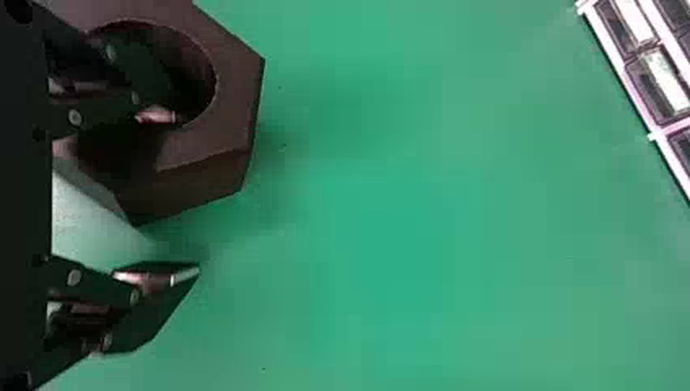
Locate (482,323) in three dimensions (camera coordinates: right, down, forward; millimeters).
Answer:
(97, 89, 250)

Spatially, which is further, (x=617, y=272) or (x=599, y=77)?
(x=599, y=77)

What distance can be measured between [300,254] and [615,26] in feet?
1.329

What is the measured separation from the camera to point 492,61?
0.320 metres

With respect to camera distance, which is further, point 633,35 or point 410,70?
point 633,35

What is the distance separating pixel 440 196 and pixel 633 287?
0.190 metres

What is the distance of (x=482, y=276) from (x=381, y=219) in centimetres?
8.7

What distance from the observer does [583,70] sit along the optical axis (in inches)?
14.23

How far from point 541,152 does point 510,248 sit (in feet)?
0.322

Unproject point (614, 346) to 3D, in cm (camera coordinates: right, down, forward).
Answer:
(21.0, 11.6, 27.2)

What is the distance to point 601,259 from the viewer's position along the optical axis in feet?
0.965

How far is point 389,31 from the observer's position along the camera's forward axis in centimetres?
30.0

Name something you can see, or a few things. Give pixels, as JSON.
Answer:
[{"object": "nut", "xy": [231, 98]}]

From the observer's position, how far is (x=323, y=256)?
0.236 metres

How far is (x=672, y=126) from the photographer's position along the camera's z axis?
0.340 metres

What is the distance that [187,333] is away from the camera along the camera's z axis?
204mm

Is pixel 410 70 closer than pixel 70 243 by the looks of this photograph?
No

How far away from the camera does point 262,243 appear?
0.229 m
